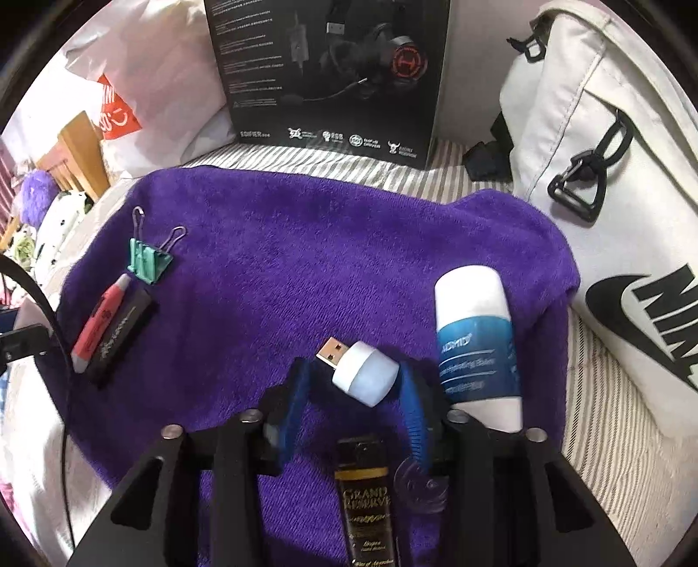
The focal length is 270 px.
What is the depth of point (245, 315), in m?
0.142
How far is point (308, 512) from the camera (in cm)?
9.2
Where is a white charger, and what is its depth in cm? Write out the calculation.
Position in the image: (364, 373)
Edge pixels: (341, 389), (370, 346)
Span in pixels = sqrt((370 - 341)^2 + (389 - 346)^2) = 52 px
Actual span: about 2.2 cm
Distance from the camera = focal length * actual span / span in pixels = 270 * 2.2 / 52 = 11.4 cm
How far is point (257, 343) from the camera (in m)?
0.134
